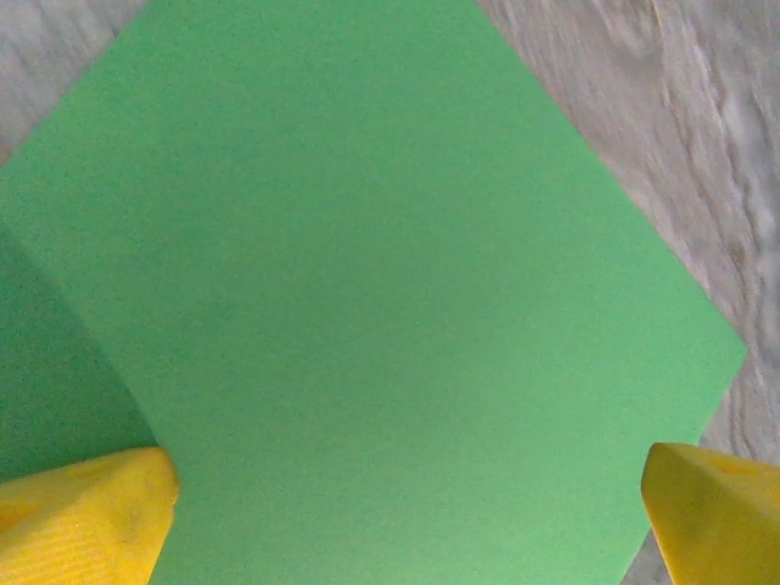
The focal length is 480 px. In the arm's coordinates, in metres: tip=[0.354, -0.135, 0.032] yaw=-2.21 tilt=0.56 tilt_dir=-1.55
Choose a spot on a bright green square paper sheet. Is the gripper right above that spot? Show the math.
Bright green square paper sheet: at (407, 341)
Spot straight below the gripper: (368, 438)
Error right in the image ≈ 0.010 m
Error up in the image ≈ 0.022 m
Image right, in the arm's axes = (cos(yaw), sin(yaw)) = (cos(-2.21), sin(-2.21)) = (-0.597, -0.803)
Image up, in the arm's axes = (-sin(yaw), cos(yaw)) = (0.803, -0.597)
Move = error right * image right + error up * image up = 0.010 * (-0.597, -0.803) + 0.022 * (0.803, -0.597) = (0.012, -0.021) m
Goal = tip + move = (0.354, -0.135) + (0.012, -0.021) = (0.366, -0.156) m
Length of the move = sqrt(0.012^2 + (-0.021)^2) = 0.024 m
Lined up (within 0.02 m)? 0.024 >= 0.02, so no
